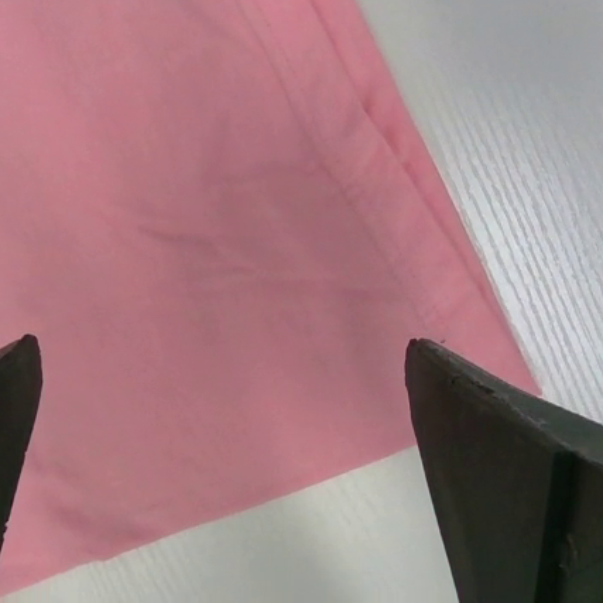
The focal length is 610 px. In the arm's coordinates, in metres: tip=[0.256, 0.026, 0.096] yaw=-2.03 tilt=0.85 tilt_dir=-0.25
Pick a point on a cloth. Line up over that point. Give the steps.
Cloth: at (6, 130)
Spot straight below the gripper: (278, 312)
Error right in the image ≈ -0.111 m
Error up in the image ≈ 0.071 m
Image right, in the arm's axes = (cos(yaw), sin(yaw)) = (cos(-2.03), sin(-2.03)) = (-0.443, -0.896)
Image up, in the arm's axes = (-sin(yaw), cos(yaw)) = (0.896, -0.443)
Move = error right × image right + error up × image up = -0.111 × (-0.443, -0.896) + 0.071 × (0.896, -0.443) = (0.113, 0.068) m
Goal = tip + move = (0.256, 0.026) + (0.113, 0.068) = (0.369, 0.094) m
Length of the move = √(0.113² + 0.068²) = 0.132 m
Lined up before moving (within 0.02 m)? 0.132 ≥ 0.02, so no
